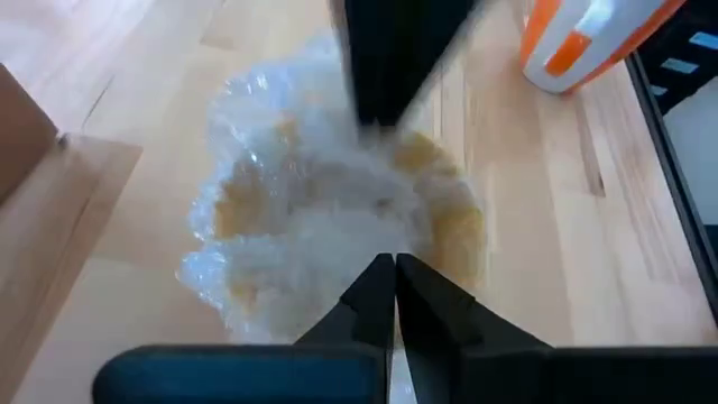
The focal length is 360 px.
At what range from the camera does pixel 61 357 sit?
17.1 centimetres

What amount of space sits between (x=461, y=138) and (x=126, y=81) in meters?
0.244

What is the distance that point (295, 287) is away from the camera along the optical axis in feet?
0.442

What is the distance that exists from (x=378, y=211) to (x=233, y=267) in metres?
0.058

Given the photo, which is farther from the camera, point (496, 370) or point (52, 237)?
point (52, 237)

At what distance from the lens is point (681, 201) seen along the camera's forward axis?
0.972ft

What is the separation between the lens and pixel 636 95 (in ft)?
1.155

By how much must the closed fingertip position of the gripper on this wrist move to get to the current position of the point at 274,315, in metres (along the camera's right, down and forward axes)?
(-0.042, 0.021, 0.022)

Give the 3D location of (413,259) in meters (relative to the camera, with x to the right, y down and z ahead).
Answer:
(0.014, 0.015, 0.100)

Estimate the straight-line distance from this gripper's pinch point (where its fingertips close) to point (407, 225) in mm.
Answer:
35

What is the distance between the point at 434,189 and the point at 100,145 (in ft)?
0.687

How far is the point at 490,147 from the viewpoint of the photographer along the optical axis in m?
0.283

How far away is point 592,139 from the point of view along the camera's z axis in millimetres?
310

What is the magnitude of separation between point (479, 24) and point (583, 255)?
0.788 ft

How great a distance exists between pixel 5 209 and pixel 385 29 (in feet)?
0.761

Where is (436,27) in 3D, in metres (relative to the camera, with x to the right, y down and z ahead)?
(0.018, -0.044, 0.088)

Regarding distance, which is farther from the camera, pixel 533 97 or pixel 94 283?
pixel 533 97

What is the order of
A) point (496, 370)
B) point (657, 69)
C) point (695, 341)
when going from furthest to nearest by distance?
point (657, 69), point (695, 341), point (496, 370)

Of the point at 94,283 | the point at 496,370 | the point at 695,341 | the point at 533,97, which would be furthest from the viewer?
the point at 533,97

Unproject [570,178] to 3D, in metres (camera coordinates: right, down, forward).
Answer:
(0.164, -0.021, 0.285)

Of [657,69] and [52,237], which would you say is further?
[657,69]

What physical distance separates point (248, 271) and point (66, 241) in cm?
13.2

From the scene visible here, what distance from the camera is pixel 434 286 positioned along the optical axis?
81 mm

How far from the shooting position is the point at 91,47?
0.836ft

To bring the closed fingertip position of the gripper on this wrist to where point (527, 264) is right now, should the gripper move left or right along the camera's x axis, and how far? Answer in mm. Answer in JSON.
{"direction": "right", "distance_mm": 101}

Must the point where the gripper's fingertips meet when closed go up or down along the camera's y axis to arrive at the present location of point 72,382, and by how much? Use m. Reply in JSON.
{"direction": "down", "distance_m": 0.063}

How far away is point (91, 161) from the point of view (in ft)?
0.714
